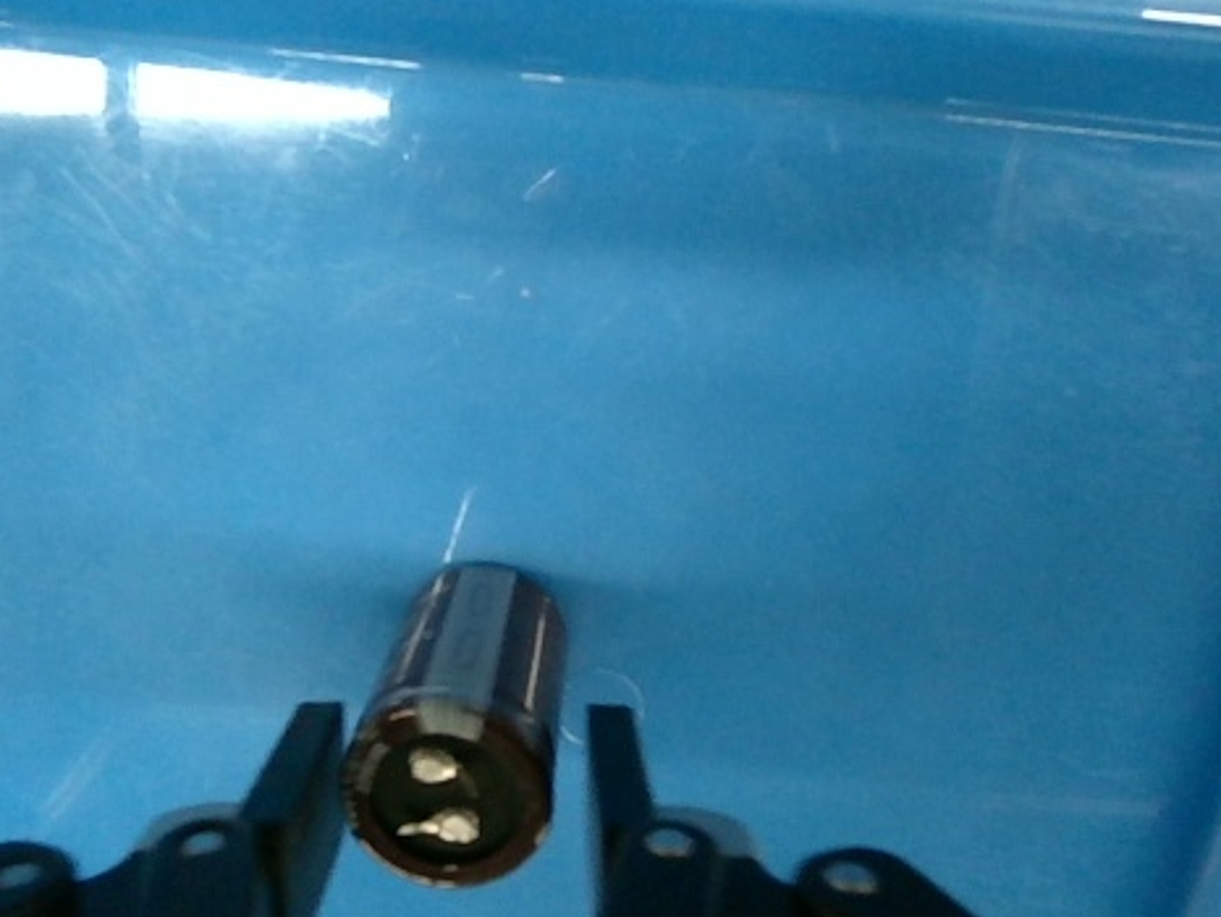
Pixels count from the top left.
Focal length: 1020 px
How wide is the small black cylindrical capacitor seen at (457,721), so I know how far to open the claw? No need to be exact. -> It's about 27 mm across.
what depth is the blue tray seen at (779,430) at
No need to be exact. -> The blue tray seen at (779,430) sits about 168 mm away.
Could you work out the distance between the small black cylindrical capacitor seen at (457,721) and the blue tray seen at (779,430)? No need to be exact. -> Looks like 73 mm.
